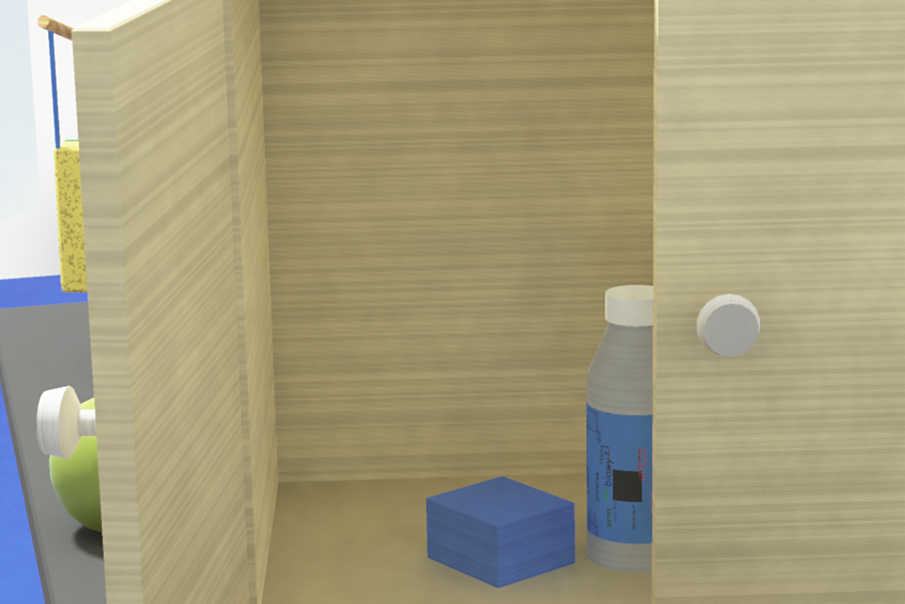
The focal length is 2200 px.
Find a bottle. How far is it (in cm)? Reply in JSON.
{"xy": [621, 434], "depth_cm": 106.5}
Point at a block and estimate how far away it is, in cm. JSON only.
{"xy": [501, 531], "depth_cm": 105.9}
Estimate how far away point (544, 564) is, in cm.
108.2
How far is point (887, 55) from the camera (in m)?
0.95
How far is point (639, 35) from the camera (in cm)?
116.7
